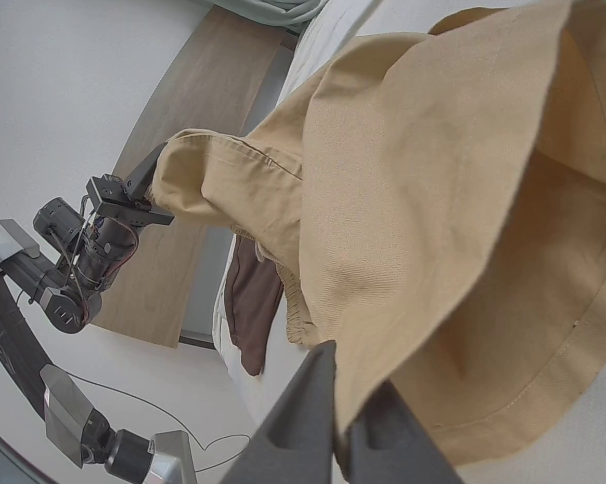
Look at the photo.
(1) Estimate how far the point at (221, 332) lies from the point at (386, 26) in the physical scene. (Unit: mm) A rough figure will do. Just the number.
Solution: 853
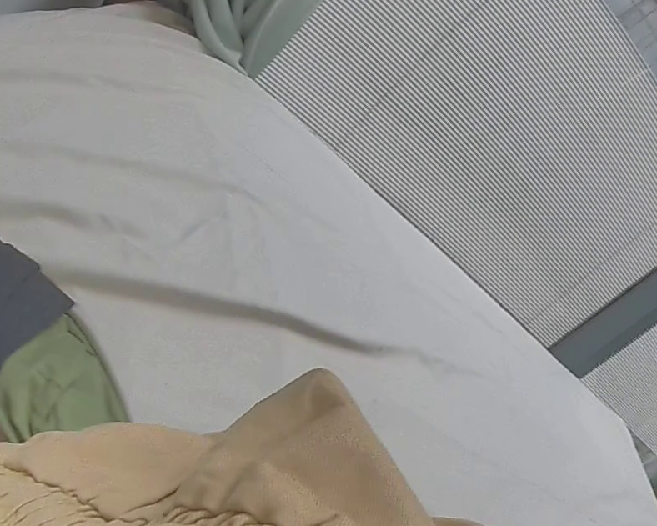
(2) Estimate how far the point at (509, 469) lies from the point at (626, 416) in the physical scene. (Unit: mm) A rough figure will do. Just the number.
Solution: 1120
